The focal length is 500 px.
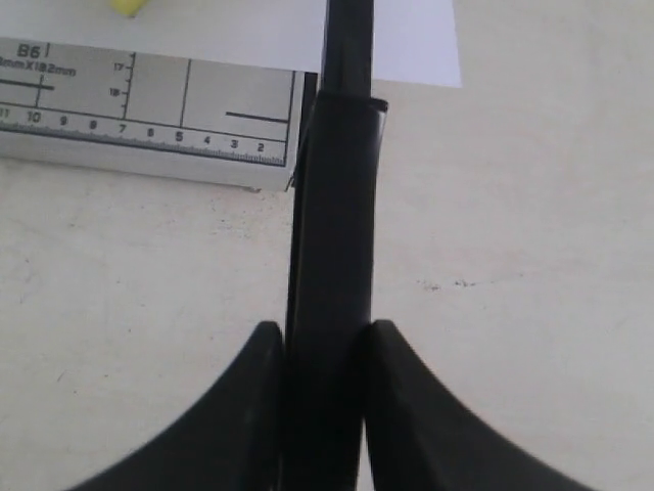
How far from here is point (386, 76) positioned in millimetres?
242

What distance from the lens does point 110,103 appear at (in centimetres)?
18.8

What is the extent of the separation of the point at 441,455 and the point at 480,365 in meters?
0.174

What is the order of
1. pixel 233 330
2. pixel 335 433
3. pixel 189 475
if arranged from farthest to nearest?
pixel 233 330, pixel 335 433, pixel 189 475

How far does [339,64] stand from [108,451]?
18.1 centimetres

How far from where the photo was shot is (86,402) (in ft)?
0.679

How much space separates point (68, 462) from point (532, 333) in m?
0.205

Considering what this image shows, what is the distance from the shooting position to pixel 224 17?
19.8 centimetres

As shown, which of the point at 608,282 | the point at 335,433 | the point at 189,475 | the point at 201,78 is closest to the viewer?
the point at 189,475

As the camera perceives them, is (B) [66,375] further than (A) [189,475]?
Yes

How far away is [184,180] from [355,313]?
14.7 centimetres

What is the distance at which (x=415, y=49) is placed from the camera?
246 millimetres

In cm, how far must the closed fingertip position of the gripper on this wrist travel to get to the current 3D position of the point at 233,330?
10.7

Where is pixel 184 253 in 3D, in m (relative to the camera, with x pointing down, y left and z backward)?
(0.013, 0.062, -0.220)

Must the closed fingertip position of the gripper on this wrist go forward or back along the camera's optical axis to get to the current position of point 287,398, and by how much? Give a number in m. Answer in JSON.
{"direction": "back", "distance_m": 0.022}

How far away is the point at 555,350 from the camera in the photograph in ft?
0.767

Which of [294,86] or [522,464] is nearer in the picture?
[522,464]

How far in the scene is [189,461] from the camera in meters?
0.065

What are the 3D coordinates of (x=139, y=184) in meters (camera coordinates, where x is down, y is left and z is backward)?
(-0.017, 0.082, -0.222)

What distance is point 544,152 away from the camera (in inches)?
9.73

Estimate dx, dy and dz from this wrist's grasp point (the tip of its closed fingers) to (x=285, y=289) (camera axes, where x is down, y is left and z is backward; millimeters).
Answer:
(-3, 17, -103)

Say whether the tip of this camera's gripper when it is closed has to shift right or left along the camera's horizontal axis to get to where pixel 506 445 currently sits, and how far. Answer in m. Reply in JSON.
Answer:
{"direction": "right", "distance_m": 0.025}

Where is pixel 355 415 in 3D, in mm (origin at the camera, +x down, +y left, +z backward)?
(37, -6, -98)

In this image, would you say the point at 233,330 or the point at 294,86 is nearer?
the point at 294,86

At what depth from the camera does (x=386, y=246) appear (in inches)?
9.12

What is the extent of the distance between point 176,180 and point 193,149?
0.040m

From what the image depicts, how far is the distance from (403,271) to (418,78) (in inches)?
3.69
